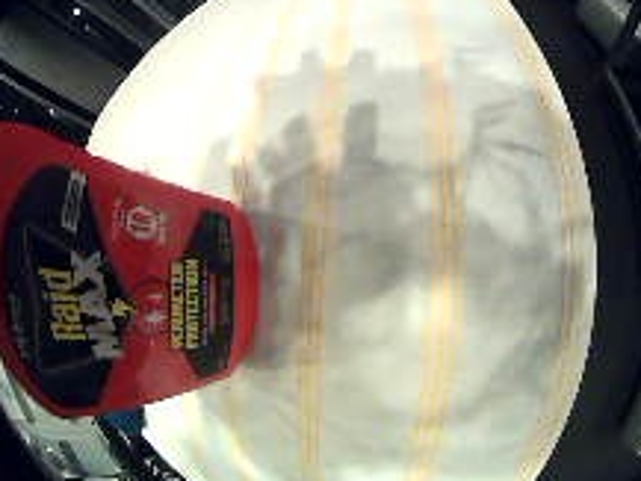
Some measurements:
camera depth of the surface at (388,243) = 10.4 centimeters.
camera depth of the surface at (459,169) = 9.2 centimeters.
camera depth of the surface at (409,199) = 10.2 centimeters.
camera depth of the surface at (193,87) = 21.5 centimeters.
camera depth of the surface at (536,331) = 6.8 centimeters.
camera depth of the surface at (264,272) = 13.2 centimeters.
